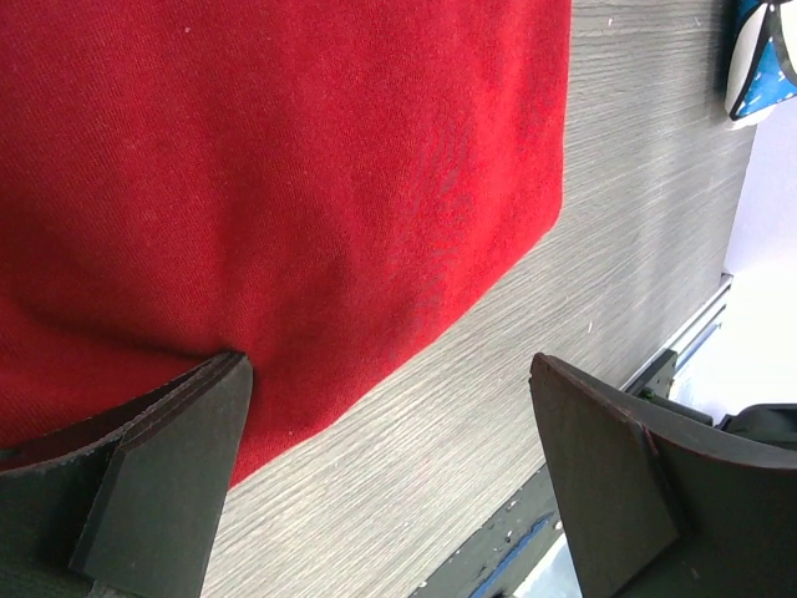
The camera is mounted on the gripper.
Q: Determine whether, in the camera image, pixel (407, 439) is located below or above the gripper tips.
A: Below.
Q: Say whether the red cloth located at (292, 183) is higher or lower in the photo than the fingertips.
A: Higher.
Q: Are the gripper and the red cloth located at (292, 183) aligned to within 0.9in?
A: No.
